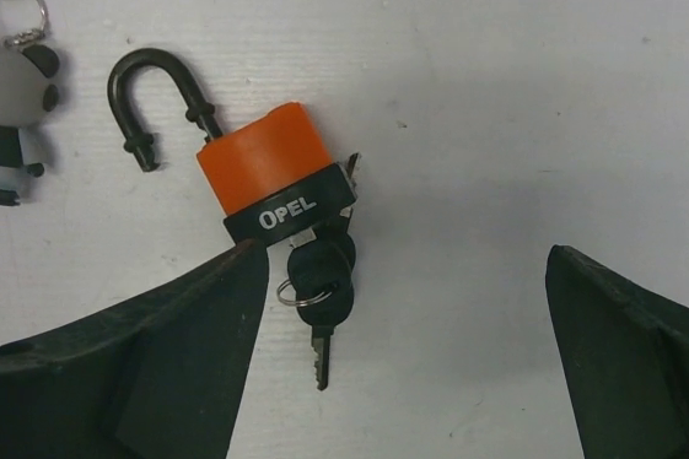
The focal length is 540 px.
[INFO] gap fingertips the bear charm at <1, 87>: 0.146 meters
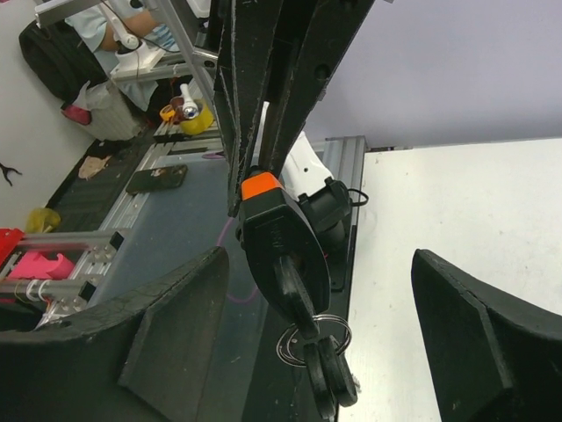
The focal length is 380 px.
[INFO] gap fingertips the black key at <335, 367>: 0.046 meters
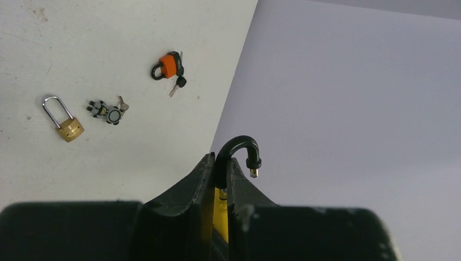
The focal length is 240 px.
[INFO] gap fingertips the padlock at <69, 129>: 0.296 meters
